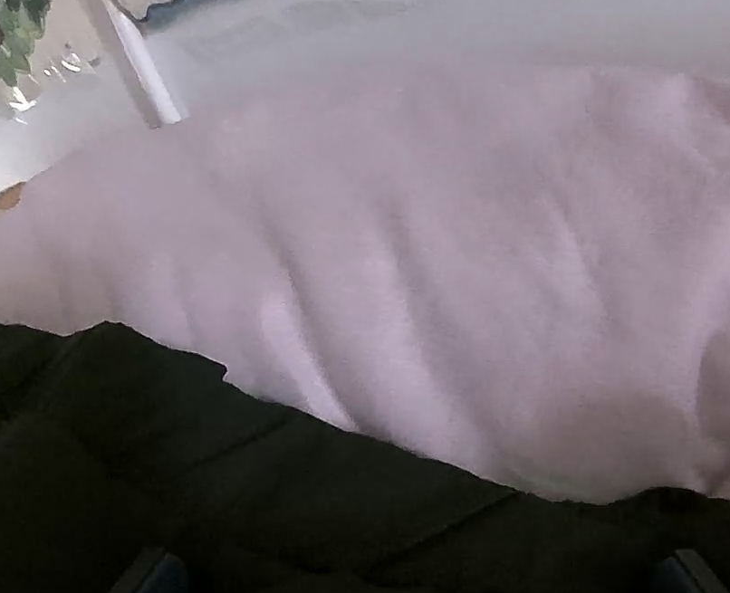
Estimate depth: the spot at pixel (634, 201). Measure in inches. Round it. 6
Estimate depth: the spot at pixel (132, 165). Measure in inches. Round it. 11
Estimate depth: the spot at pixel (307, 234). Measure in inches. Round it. 7
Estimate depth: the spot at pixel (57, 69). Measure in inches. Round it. 17
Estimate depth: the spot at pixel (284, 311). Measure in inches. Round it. 6
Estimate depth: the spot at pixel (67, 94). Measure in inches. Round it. 18
